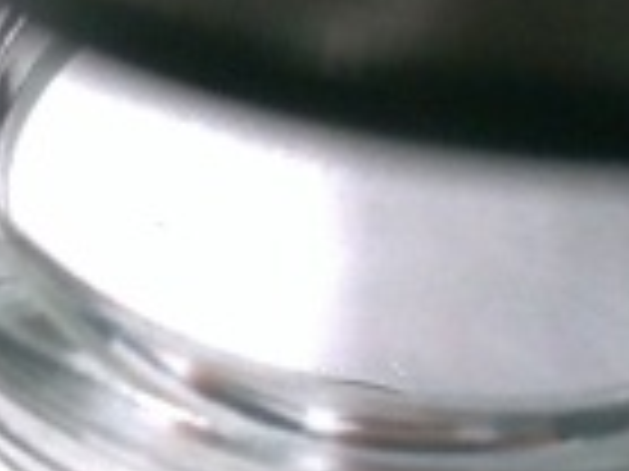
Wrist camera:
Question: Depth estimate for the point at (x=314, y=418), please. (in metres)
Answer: 0.064

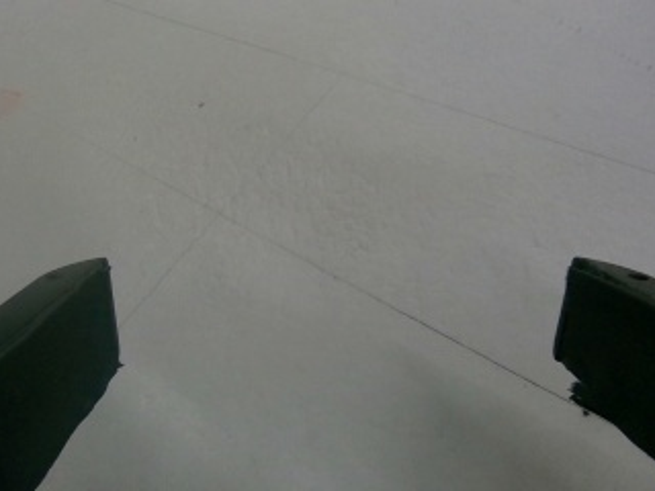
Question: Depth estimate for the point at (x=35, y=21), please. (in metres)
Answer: 0.266

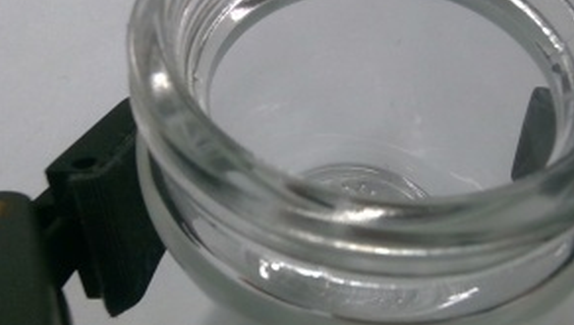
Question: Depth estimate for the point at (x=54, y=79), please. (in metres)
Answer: 0.188

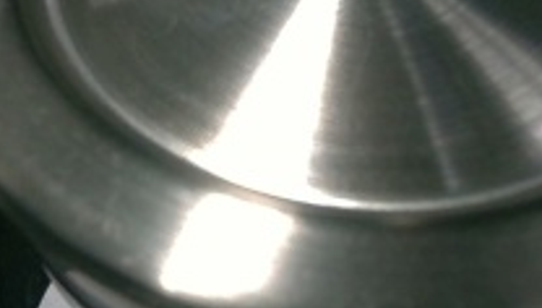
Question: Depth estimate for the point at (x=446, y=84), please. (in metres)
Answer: 0.068

